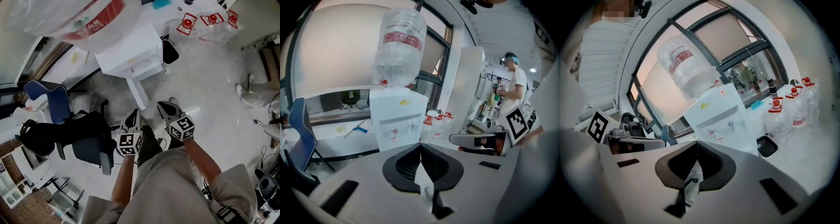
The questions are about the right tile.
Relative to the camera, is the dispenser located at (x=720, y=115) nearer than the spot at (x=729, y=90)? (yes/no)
No.
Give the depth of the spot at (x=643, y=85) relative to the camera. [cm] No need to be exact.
~142 cm.
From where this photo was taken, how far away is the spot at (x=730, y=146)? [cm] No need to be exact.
~39 cm.
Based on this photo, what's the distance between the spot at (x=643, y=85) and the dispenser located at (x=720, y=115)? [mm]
~2118 mm.
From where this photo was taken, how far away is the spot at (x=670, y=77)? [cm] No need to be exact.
~110 cm.
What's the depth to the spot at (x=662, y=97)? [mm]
~1332 mm.
